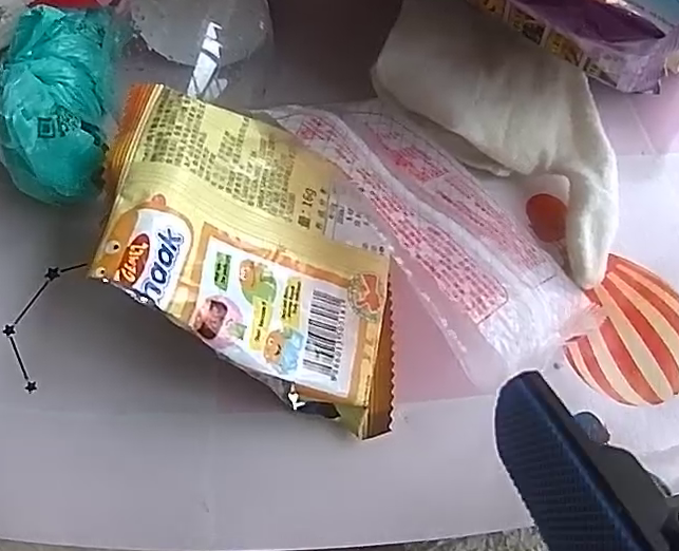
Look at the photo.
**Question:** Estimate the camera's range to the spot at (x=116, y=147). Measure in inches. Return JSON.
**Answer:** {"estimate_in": 7.2}

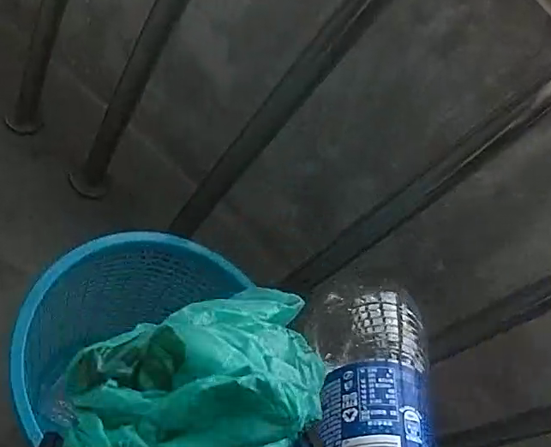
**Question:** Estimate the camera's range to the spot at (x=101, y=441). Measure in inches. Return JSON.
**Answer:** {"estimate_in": 3.4}

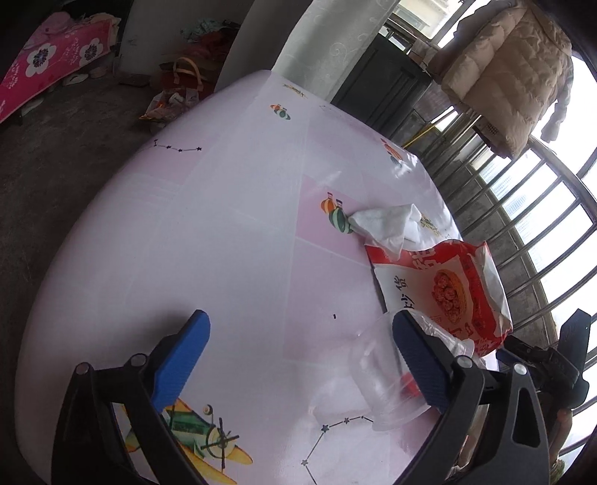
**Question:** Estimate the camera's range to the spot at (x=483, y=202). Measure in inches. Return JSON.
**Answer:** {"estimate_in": 36.6}

